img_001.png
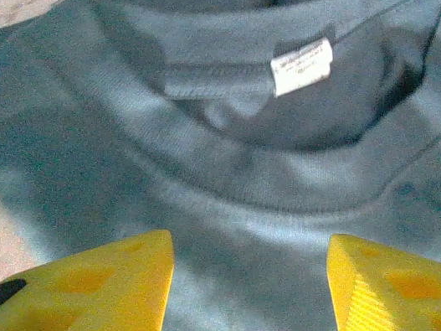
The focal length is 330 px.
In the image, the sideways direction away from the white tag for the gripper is left.
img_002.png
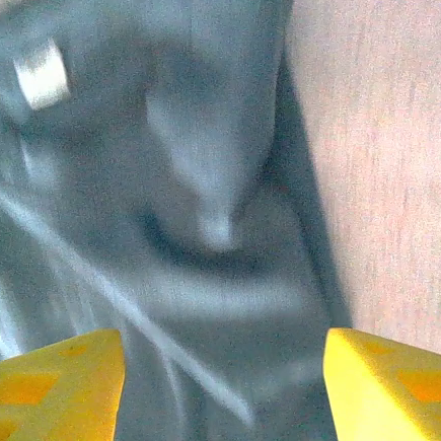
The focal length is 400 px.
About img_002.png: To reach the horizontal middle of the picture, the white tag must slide right.
